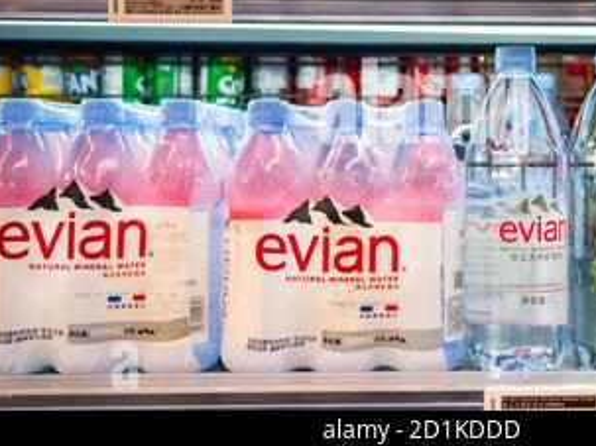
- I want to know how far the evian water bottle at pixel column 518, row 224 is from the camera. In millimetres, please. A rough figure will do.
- 1052 mm
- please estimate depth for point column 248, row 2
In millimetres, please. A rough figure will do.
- 1007 mm
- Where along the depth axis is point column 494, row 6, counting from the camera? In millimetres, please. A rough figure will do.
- 1017 mm
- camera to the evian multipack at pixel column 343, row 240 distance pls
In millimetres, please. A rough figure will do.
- 1046 mm
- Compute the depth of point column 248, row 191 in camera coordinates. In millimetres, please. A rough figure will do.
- 1052 mm
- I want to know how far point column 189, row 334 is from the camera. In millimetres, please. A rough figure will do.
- 1042 mm
